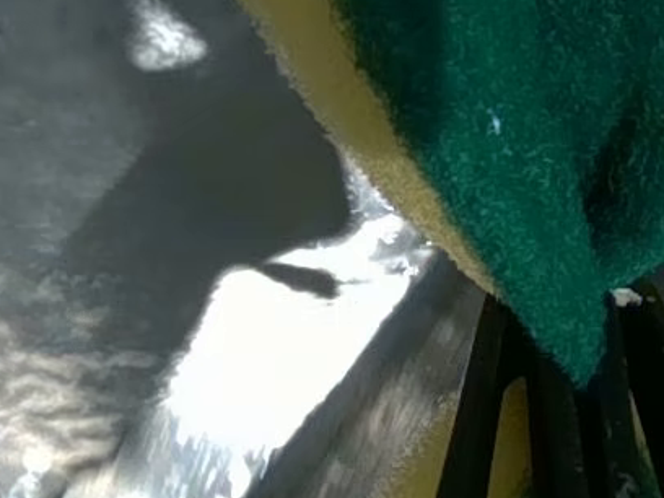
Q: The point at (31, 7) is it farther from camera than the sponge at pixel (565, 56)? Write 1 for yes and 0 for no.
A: 1
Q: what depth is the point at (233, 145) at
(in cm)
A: 38.9 cm.
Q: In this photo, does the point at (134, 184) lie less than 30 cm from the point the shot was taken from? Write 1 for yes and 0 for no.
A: 0
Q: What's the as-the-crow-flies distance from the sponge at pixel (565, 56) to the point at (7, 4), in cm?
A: roughly 32.3 cm
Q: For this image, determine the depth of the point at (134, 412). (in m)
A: That's 0.389 m.
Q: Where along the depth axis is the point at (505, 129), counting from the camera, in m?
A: Around 0.087 m.
